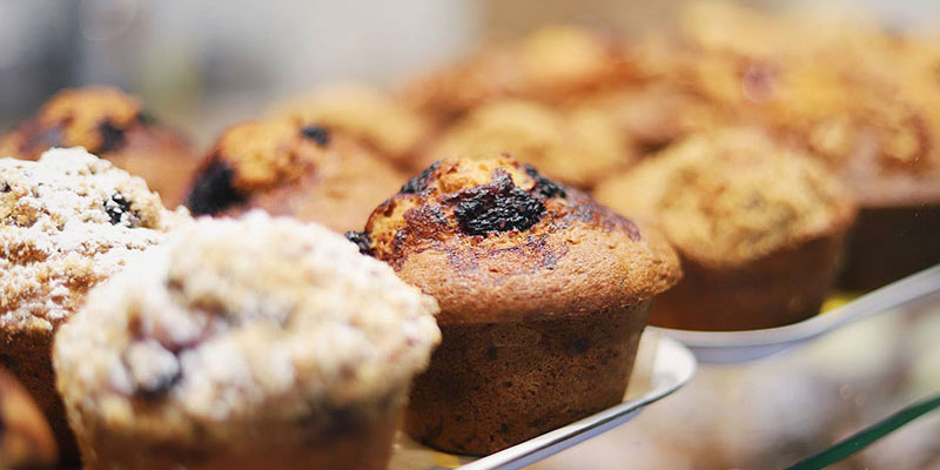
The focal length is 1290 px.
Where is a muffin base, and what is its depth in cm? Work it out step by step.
Pixel: (522, 378)
Opposite edges: (407, 418), (642, 331)
Size in the image = √((642 - 407)² + (418 - 331)²) = 251 px
Physical size ≈ 6.8 cm
Depth = focal length · physical size / size in the image = 1290 · 6.8 / 251 = 34.9 cm
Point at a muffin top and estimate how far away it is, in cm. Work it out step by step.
Pixel: (244, 335)
Opposite edges: (54, 356), (435, 310)
Size in the image = √((435 - 54)² + (356 - 310)²) = 384 px
Physical size ≈ 8.3 cm
Depth = focal length · physical size / size in the image = 1290 · 8.3 / 384 = 27.9 cm
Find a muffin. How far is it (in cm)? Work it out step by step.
Pixel: (517, 300)
Opposite edges: (470, 159), (559, 424)
Size in the image = √((559 - 470)² + (424 - 159)²) = 280 px
Physical size ≈ 7.6 cm
Depth = focal length · physical size / size in the image = 1290 · 7.6 / 280 = 35.0 cm
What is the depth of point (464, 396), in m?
0.349
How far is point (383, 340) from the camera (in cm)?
28.4
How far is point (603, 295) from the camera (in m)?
0.339
